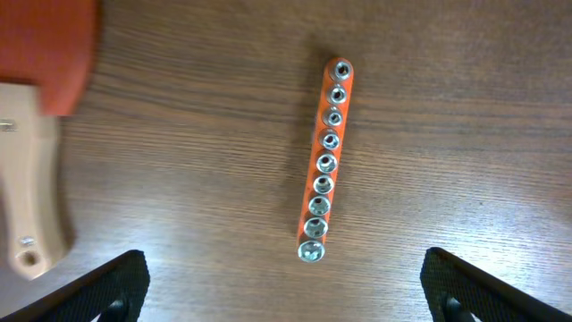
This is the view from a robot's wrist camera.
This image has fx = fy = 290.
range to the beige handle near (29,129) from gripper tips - 17.3 centimetres
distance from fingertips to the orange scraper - 18.4 centimetres
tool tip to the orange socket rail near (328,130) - 8.8 centimetres
